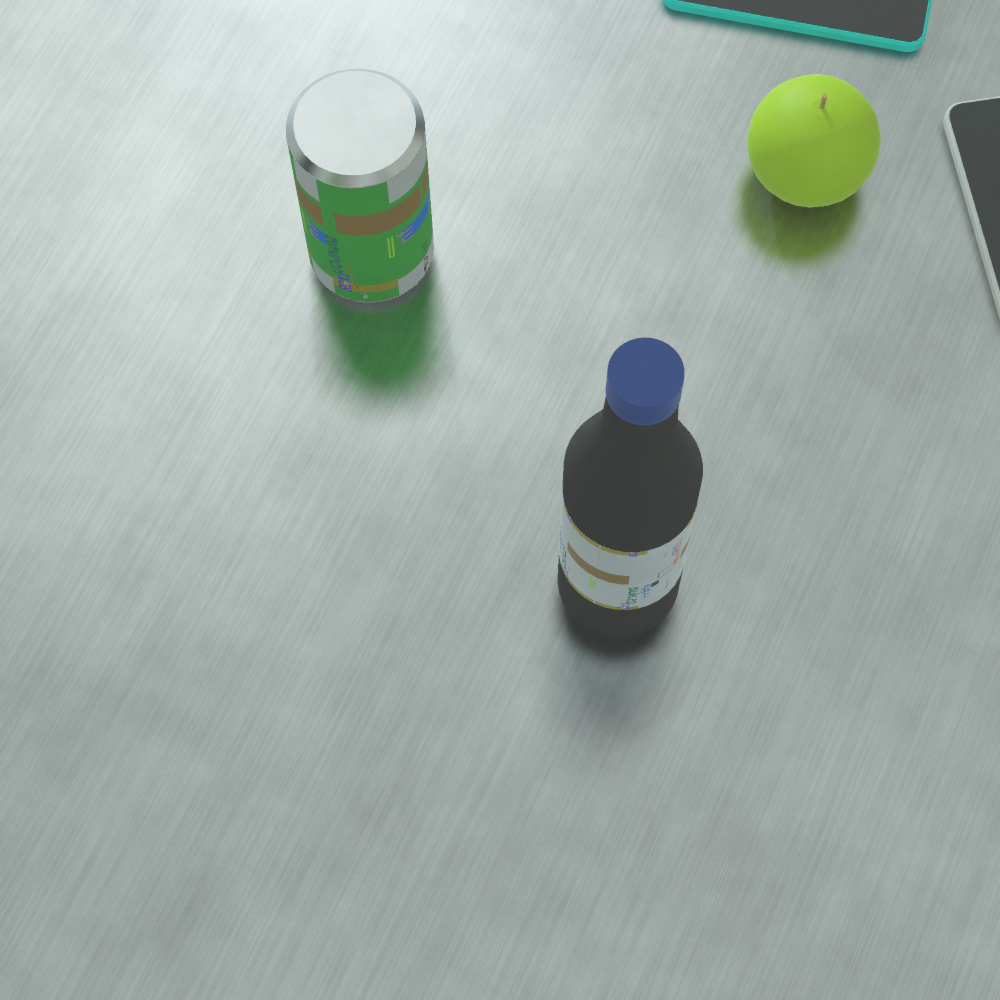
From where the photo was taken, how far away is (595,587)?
933 mm

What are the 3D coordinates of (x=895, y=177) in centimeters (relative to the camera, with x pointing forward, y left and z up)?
(108.6, -21.2, 17.3)

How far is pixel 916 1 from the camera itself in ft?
3.67

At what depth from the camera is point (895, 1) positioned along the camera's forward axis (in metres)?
1.12

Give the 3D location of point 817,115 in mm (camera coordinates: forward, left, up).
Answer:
(1027, -161, 195)

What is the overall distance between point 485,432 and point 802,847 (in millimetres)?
260

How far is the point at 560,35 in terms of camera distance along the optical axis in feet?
3.68

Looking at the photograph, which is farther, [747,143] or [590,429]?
[747,143]

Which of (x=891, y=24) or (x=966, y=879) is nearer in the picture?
(x=966, y=879)

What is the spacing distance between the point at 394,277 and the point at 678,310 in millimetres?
149

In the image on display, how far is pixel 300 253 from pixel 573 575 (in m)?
0.25

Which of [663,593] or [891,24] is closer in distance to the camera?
[663,593]

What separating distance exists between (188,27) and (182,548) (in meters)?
0.31

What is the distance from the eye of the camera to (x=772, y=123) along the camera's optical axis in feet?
3.40

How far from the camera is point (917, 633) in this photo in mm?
987

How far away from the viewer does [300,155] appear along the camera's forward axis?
95.4cm

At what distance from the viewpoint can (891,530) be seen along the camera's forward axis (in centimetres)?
100.8

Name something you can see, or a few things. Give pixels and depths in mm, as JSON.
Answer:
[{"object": "can", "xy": [362, 183], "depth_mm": 949}]
